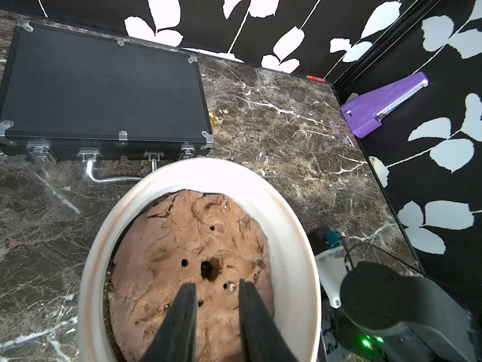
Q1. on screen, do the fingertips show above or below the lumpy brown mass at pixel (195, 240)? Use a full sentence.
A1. The fingertips appear below the lumpy brown mass at pixel (195, 240) in the 2D image.

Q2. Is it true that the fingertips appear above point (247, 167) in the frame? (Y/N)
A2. N.

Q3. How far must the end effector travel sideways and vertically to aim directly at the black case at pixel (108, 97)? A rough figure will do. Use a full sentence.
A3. Before approaching the black case, the arm must first move 0.17 m left and 0.05 m up.

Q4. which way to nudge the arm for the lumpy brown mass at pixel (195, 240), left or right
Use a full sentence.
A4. Compared with the jaws, the lumpy brown mass is off to the left.

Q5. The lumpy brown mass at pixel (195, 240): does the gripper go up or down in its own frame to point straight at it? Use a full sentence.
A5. For pointing at the lumpy brown mass at pixel (195, 240), the required vertical shift in the end effector's frame is down.

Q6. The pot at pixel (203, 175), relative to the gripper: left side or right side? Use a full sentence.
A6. Relative to the gripper, the pot is on the left.

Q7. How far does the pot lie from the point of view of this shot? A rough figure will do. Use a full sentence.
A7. From the viewpoint of this photo, the pot is 0.22 m away.

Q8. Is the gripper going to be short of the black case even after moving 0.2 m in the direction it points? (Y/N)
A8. Y

